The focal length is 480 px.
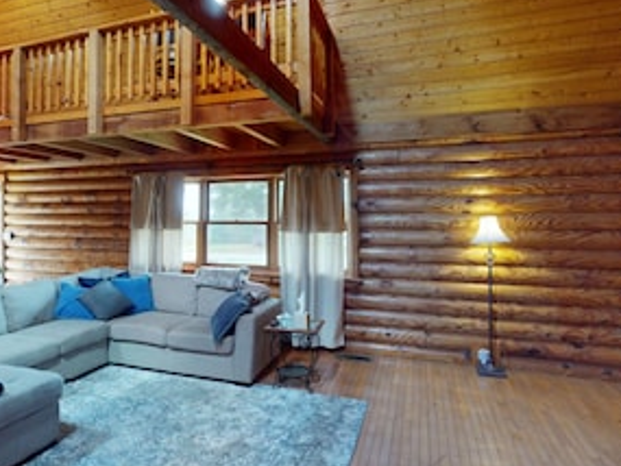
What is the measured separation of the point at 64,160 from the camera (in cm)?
614

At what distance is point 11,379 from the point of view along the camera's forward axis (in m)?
2.73

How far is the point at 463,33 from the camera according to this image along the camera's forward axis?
4571mm

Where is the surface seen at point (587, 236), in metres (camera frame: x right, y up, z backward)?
(2.48, 0.00, -4.95)

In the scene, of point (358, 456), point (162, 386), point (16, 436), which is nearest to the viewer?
point (16, 436)

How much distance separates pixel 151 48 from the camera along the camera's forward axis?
416 centimetres

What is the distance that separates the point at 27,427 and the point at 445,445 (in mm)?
2615

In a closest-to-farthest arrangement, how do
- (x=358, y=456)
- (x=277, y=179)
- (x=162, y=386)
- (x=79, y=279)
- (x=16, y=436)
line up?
(x=16, y=436) → (x=358, y=456) → (x=162, y=386) → (x=79, y=279) → (x=277, y=179)

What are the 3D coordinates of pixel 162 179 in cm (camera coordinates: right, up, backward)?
(-192, 69, -579)

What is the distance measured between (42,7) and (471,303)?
6000 millimetres

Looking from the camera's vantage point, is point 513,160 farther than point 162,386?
Yes

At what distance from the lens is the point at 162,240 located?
5.80 metres

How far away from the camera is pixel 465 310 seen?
5.25m

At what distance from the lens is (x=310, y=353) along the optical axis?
5.06 m

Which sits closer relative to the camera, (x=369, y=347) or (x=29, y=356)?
(x=29, y=356)

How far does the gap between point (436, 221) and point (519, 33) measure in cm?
188

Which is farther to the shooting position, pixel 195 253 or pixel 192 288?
pixel 195 253

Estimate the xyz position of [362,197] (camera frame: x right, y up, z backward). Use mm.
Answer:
(503, 418, -5397)

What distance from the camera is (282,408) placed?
12.3 feet

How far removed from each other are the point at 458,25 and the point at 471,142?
3.85 feet

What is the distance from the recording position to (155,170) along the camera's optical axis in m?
5.86

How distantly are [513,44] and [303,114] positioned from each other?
222cm

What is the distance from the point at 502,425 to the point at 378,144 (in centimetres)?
283
